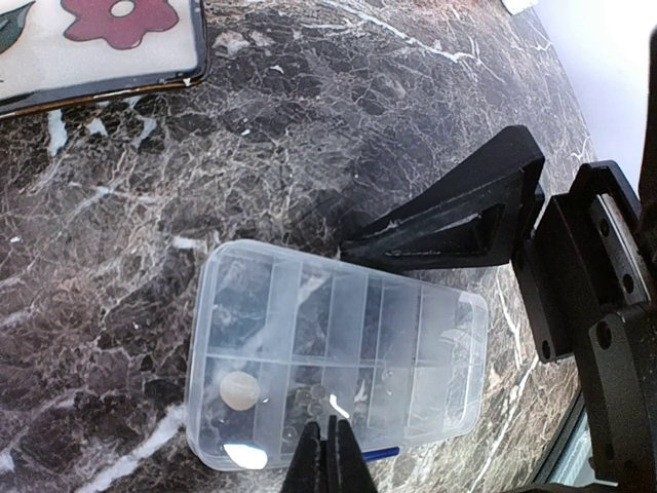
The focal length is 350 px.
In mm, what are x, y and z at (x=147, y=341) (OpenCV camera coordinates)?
(-51, 28, 94)

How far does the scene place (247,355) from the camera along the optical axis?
11.0 centimetres

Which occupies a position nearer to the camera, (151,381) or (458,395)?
(151,381)

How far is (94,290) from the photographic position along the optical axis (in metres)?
0.09

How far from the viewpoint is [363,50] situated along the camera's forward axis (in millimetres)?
163

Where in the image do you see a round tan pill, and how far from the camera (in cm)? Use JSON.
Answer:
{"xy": [238, 390], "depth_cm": 10.6}

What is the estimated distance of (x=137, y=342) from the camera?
0.09 meters

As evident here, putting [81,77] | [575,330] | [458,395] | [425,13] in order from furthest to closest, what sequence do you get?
[425,13]
[458,395]
[575,330]
[81,77]

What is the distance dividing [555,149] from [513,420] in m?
0.28

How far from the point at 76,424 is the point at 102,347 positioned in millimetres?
26

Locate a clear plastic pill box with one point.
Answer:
(339, 354)

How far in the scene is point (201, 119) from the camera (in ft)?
0.37

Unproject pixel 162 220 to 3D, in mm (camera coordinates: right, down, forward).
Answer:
(-48, -8, 101)

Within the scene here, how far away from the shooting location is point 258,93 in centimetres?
12.6

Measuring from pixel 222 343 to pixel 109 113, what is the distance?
83 mm

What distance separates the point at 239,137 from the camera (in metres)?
0.12

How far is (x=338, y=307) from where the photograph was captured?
131mm

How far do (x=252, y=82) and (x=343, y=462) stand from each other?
129mm
